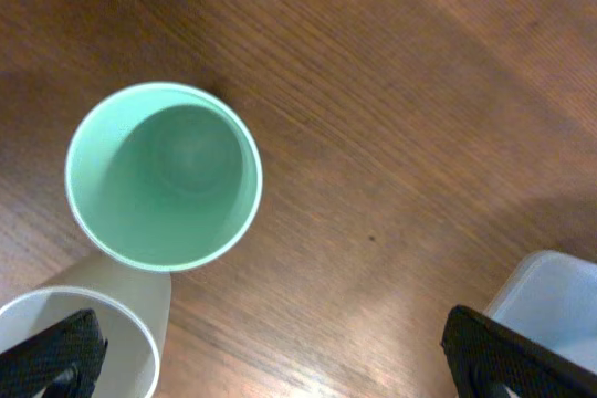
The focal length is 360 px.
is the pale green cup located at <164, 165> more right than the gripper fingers no
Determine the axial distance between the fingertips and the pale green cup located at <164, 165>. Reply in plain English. 14.0 cm ahead.
